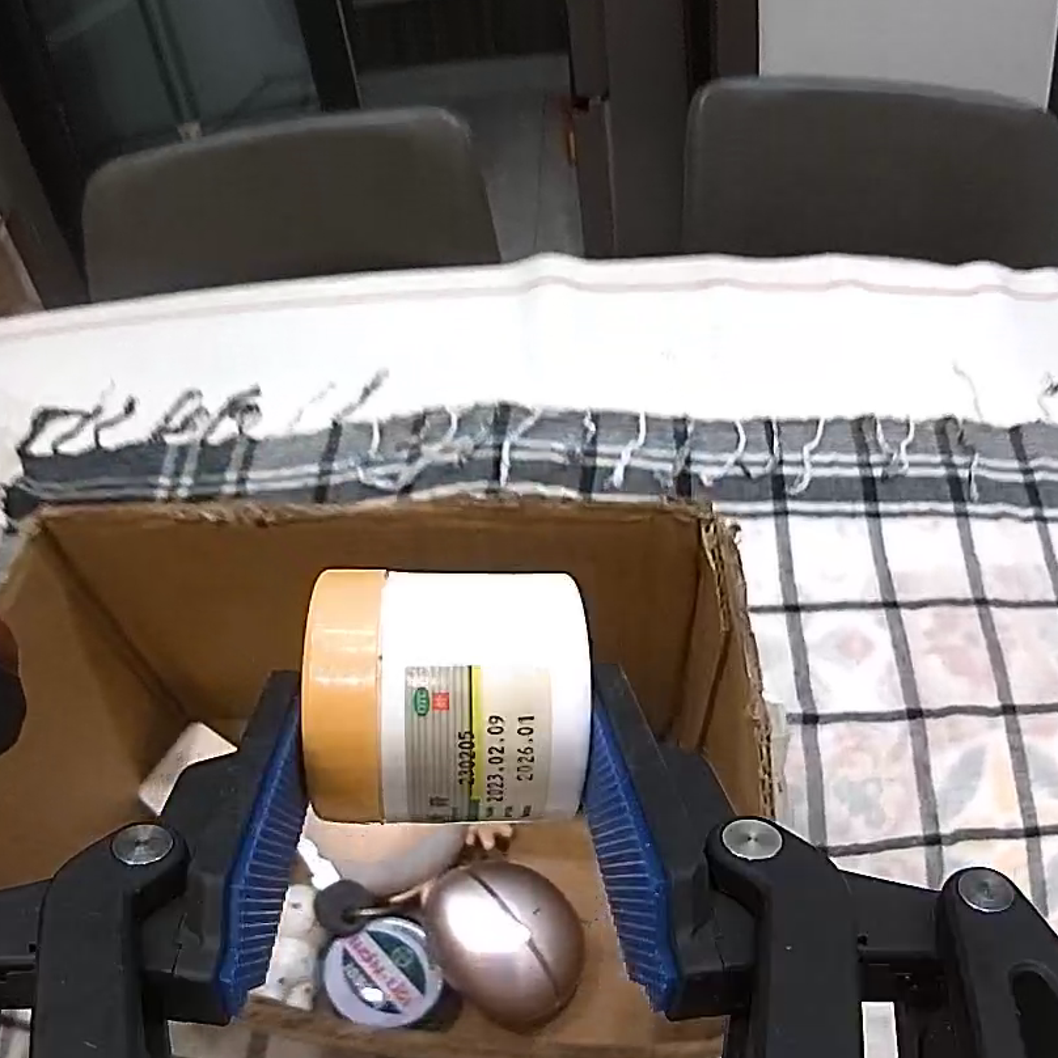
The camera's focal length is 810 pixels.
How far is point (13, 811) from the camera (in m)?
0.231
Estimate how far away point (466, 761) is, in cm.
9.6
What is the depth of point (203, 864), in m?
0.075
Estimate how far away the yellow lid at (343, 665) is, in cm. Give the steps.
Actual size ≈ 3.5 cm
Opposite edges: (341, 821), (345, 570)
Apparent size = √((345 − 341)² + (821 − 570)²) = 251 px
Distance from the camera = focal length × actual size / apparent size = 810 × 3.5 / 251 = 11.3 cm
